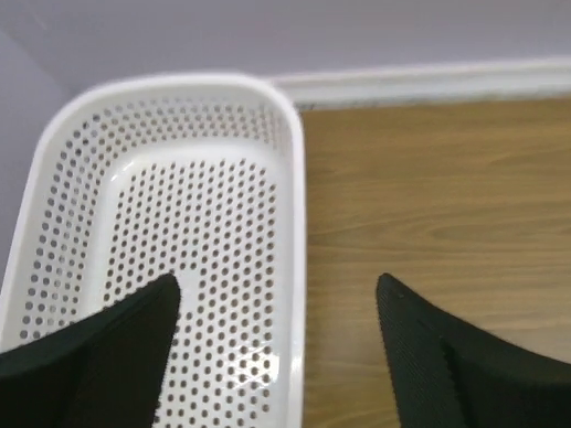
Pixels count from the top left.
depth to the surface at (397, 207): 41.2 centimetres
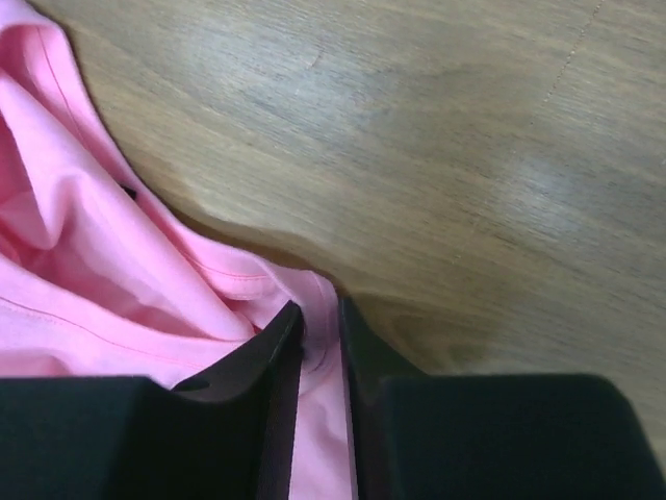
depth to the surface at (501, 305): 14.1 centimetres
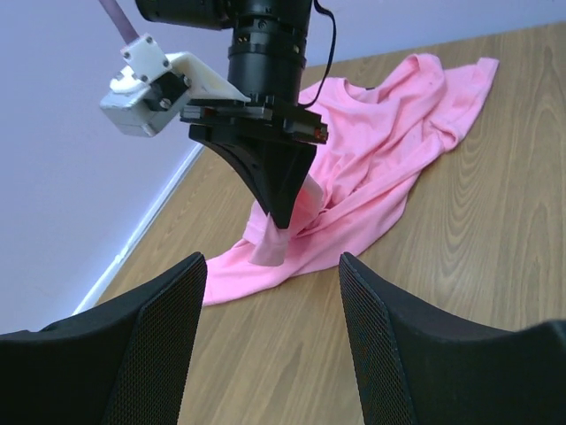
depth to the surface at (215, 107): 23.7 centimetres
